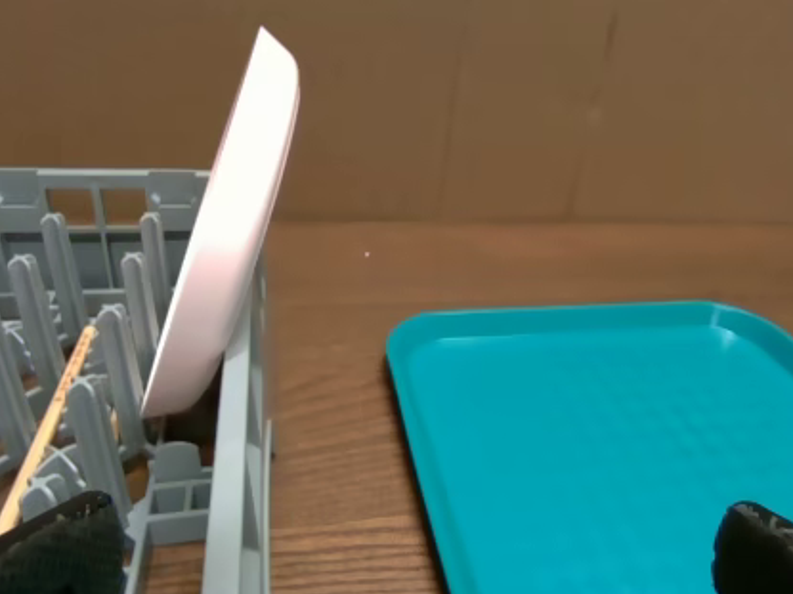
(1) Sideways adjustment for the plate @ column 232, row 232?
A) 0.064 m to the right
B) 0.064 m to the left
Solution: B)
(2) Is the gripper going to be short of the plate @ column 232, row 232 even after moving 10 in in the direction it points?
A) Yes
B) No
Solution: B)
